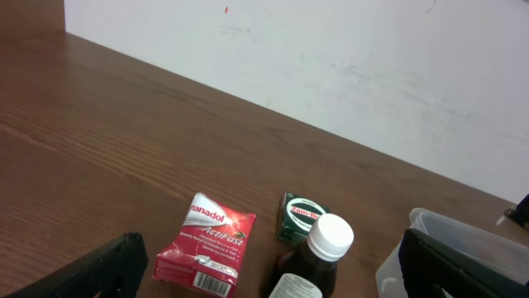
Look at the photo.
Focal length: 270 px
Shift needed to aim at the bottle, excluding any forward motion? right: 1.2 inches and down: 4.1 inches
Along the approach vector, what's the offset from the TCP to the green box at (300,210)? approximately 7.7 inches
how much further forward from the fingertips to the bottle approximately 2.9 inches
